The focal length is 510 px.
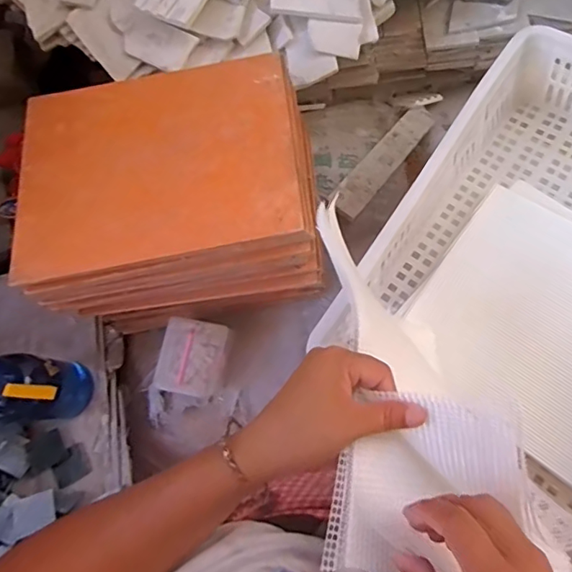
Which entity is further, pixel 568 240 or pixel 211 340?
pixel 211 340

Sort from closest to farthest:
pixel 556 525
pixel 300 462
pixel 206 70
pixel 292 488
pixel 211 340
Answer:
1. pixel 300 462
2. pixel 292 488
3. pixel 556 525
4. pixel 206 70
5. pixel 211 340

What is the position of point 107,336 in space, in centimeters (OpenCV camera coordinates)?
(-30.3, 8.2, 95.1)

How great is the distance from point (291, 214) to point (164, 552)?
0.353m

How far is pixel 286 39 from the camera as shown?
787 millimetres

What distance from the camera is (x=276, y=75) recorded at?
66.5 cm

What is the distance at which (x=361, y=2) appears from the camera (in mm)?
765

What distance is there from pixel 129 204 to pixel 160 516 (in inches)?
16.20

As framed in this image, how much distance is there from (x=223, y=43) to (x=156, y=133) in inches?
8.72

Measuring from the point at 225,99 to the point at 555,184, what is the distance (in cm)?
51.3

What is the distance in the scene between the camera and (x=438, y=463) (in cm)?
35.2

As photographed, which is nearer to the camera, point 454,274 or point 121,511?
point 121,511

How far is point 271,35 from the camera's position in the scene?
79.0 cm

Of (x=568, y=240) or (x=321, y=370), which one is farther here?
(x=568, y=240)

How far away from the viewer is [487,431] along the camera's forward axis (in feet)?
1.083

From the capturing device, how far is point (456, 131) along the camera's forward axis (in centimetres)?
65.7

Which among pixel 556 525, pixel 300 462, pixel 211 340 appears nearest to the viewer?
pixel 300 462

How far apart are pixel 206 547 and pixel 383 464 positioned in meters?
0.130

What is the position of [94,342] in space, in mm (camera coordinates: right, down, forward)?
(-321, 90, 940)

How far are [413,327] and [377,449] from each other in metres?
0.337

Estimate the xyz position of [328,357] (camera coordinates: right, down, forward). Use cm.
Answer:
(3.1, 4.8, 36.2)

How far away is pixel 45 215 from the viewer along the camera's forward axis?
2.208 ft

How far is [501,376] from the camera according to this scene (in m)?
0.669
